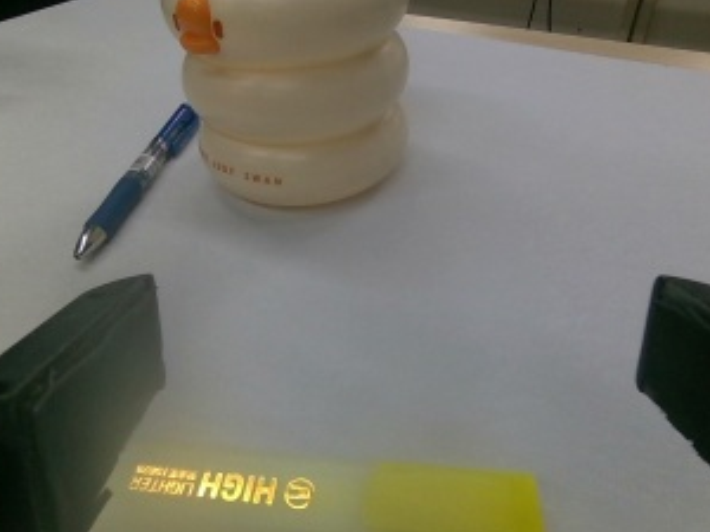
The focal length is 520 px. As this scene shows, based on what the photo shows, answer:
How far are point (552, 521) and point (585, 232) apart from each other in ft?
0.409

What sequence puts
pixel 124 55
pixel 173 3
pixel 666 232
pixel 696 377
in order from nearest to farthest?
pixel 696 377 < pixel 173 3 < pixel 666 232 < pixel 124 55

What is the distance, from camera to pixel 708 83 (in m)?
0.316

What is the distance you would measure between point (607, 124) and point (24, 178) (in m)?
0.319

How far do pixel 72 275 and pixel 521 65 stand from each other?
1.011 ft

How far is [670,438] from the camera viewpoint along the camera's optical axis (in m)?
0.145

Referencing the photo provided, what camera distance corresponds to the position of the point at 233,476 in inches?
5.16

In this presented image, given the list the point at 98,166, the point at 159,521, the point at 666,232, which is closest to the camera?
the point at 159,521

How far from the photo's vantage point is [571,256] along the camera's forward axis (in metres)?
0.205

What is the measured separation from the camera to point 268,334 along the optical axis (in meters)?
0.182

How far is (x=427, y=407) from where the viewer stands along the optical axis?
0.156 metres

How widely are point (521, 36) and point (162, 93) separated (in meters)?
0.317

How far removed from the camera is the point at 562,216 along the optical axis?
22.4cm

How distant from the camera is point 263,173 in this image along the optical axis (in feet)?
0.714

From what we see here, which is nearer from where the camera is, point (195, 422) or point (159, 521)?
point (159, 521)

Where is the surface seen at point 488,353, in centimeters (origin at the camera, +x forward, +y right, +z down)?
(17.1, 4.4, 2.9)

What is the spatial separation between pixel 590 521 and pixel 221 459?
0.098 metres

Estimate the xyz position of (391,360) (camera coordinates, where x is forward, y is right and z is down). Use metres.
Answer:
(0.170, 0.012, 0.031)

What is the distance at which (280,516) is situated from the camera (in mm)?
121

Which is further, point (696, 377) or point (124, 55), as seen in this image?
point (124, 55)

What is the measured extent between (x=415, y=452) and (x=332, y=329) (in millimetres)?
53

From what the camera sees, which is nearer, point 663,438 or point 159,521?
point 159,521

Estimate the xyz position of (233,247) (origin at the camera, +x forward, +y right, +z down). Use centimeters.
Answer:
(21.9, -5.2, -0.8)
